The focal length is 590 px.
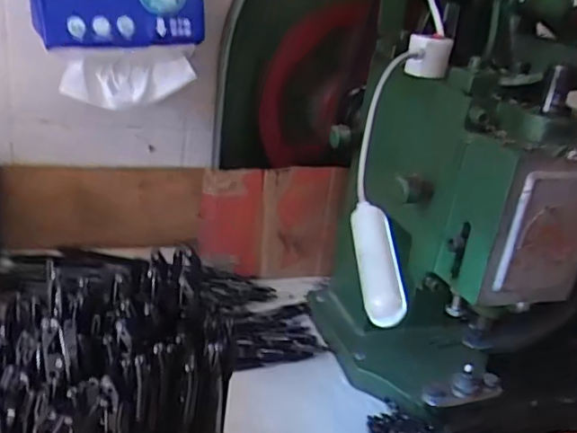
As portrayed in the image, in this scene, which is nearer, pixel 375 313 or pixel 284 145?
pixel 375 313

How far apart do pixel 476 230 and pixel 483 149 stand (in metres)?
0.060

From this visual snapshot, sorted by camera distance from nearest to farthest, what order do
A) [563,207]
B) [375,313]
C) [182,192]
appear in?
[375,313]
[563,207]
[182,192]

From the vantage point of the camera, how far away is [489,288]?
1.444 feet

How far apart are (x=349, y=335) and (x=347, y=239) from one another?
0.366 ft

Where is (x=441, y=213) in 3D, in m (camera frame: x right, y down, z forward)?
(0.122, -0.003, 0.471)

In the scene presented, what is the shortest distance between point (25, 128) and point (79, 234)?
143mm

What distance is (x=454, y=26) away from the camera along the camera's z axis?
58.5cm

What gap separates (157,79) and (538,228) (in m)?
0.426

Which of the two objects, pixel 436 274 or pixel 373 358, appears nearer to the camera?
pixel 436 274

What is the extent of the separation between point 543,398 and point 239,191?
15.11 inches

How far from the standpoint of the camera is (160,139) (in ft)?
2.462

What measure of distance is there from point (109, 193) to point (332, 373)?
355 millimetres

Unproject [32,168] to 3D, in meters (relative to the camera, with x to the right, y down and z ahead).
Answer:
(-0.300, -0.056, 0.693)

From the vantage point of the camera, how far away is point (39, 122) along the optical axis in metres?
0.695

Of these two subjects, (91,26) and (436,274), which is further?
(91,26)

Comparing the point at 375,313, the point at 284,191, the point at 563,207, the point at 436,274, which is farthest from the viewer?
the point at 284,191

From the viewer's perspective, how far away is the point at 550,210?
419 mm

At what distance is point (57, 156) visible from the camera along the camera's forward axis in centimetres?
71.8

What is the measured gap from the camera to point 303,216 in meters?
0.714

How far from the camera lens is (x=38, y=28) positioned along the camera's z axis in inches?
23.31

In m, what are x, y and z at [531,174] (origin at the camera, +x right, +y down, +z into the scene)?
(0.165, -0.028, 0.403)

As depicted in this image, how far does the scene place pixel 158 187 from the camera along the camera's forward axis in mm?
751
